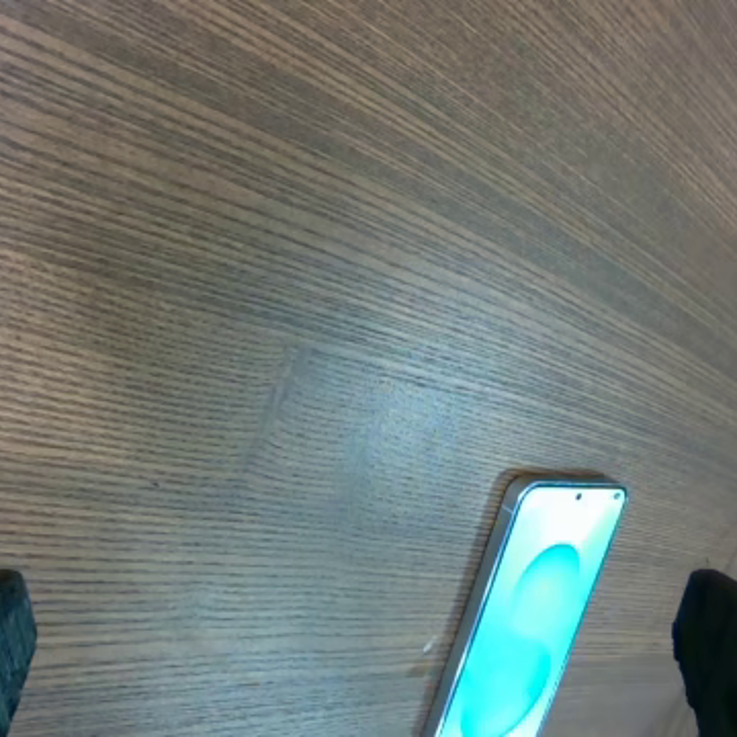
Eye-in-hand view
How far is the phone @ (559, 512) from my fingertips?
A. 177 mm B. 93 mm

A.

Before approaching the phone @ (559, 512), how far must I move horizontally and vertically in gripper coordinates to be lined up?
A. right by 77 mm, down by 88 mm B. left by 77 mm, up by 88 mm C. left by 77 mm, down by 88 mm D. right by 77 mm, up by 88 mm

A.

